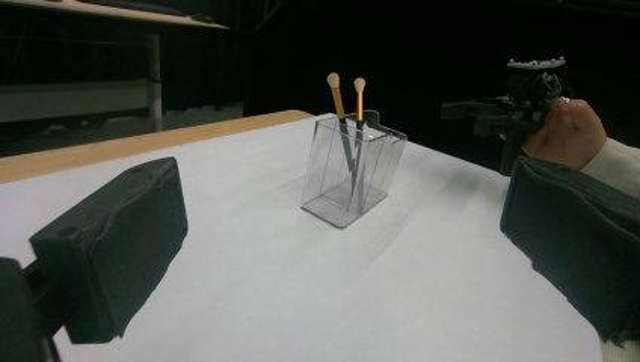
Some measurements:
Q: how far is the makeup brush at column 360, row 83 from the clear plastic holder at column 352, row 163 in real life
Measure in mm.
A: 128mm
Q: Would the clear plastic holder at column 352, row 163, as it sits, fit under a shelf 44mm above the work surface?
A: no
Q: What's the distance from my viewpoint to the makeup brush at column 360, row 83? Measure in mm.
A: 397mm
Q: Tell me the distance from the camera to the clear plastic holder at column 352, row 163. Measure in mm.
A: 321mm
